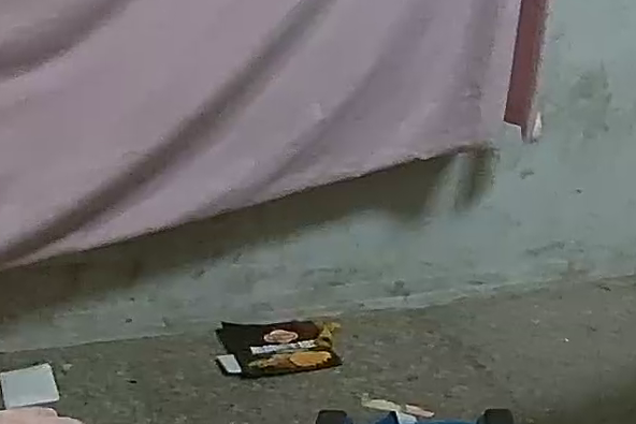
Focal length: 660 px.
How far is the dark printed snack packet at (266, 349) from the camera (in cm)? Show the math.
Actual size ~ 21.2 cm
Edge pixels: (220, 351), (336, 348)
Size in the image = sqrt((336 - 220)**2 + (351 - 348)**2) = 116 px
Distance = focal length * actual size / size in the image = 660 * 21.2 / 116 = 120.6 cm
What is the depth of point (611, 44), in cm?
131.3
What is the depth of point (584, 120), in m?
1.378
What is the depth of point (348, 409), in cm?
107.1
